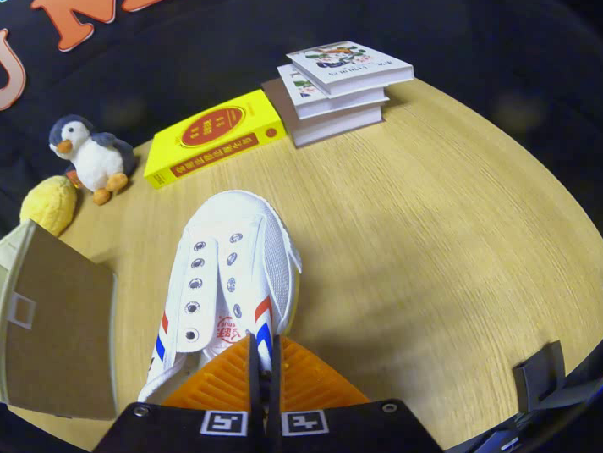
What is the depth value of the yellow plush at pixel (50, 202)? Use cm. 41.3 centimeters, roughly.
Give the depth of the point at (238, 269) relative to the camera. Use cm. About 15.7 centimeters.
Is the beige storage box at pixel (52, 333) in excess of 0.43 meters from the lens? no
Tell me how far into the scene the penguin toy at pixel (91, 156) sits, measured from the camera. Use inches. Close to 16.6 inches.
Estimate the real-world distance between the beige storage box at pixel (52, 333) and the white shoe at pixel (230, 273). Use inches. I get 9.5 inches.
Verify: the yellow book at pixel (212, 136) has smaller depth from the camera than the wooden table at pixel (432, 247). no
